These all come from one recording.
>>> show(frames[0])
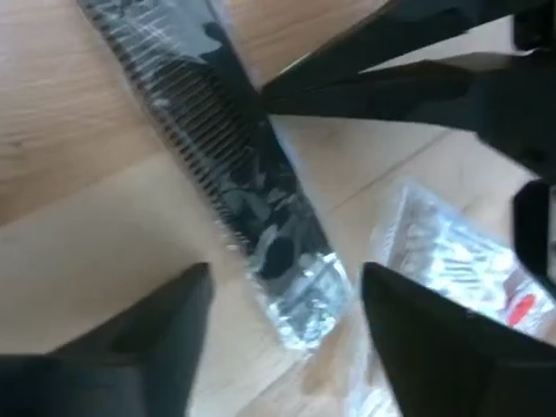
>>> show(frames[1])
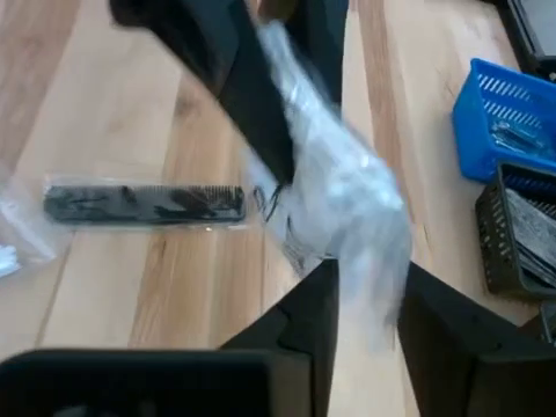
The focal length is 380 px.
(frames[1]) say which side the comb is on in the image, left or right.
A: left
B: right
A
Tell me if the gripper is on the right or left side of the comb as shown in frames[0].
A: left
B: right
B
